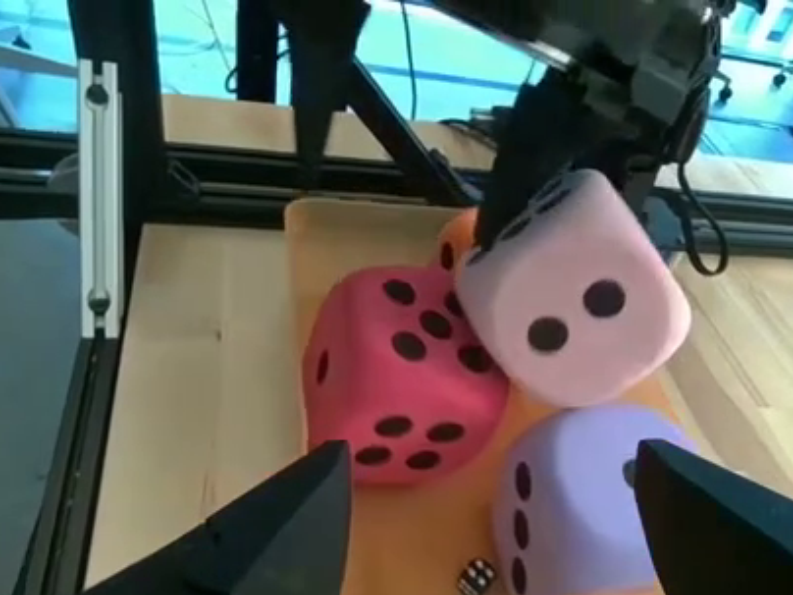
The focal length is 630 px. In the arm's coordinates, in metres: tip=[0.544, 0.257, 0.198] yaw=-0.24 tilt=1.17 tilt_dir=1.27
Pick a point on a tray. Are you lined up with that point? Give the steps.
Tray: at (411, 560)
Spot straight below the gripper: below the image
Gap right in the image ≈ 0.001 m
Gap up in the image ≈ 0.083 m
Image right, in the arm's axes = (cos(yaw), sin(yaw)) = (cos(-0.24), sin(-0.24)) = (0.971, -0.238)
Image up, in the arm's axes = (-sin(yaw), cos(yaw)) = (0.238, 0.971)
Move = gap right × image right + gap up × image up = 0.001 × (0.971, -0.238) + 0.083 × (0.238, 0.971) = (0.021, 0.080) m
New position = tip + move = (0.544, 0.257) + (0.021, 0.080) = (0.565, 0.337) m
Distance to move = √(0.021² + 0.080²) = 0.083 m
Lined up (within 0.02 m)? 0.083 ≥ 0.02, so no
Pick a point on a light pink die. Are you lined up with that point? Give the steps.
Light pink die: at (572, 295)
Spot straight below the gripper: below the image
Gap right in the image ≈ 0.048 m
Gap up in the image ≈ 0.127 m
Image right, in the arm's axes = (cos(yaw), sin(yaw)) = (cos(-0.24), sin(-0.24)) = (0.971, -0.238)
Image up, in the arm's axes = (-sin(yaw), cos(yaw)) = (0.238, 0.971)
Move = gap right × image right + gap up × image up = 0.048 × (0.971, -0.238) + 0.127 × (0.238, 0.971) = (0.077, 0.112) m
New position = tip + move = (0.544, 0.257) + (0.077, 0.112) = (0.621, 0.369) m
Distance to move = √(0.077² + 0.112²) = 0.136 m
Lined up (within 0.02 m)? 0.136 ≥ 0.02, so no
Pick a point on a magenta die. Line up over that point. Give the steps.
Magenta die: at (397, 379)
Spot straight below the gripper: below the image
Gap right in the image ≈ -0.016 m
Gap up in the image ≈ 0.115 m
Image right, in the arm's axes = (cos(yaw), sin(yaw)) = (cos(-0.24), sin(-0.24)) = (0.971, -0.238)
Image up, in the arm's axes = (-sin(yaw), cos(yaw)) = (0.238, 0.971)
Move = gap right × image right + gap up × image up = -0.016 × (0.971, -0.238) + 0.115 × (0.238, 0.971) = (0.012, 0.115) m
New position = tip + move = (0.544, 0.257) + (0.012, 0.115) = (0.556, 0.372) m
Distance to move = √(0.012² + 0.115²) = 0.116 m
Lined up before the move (within 0.02 m)? 0.116 ≥ 0.02, so no
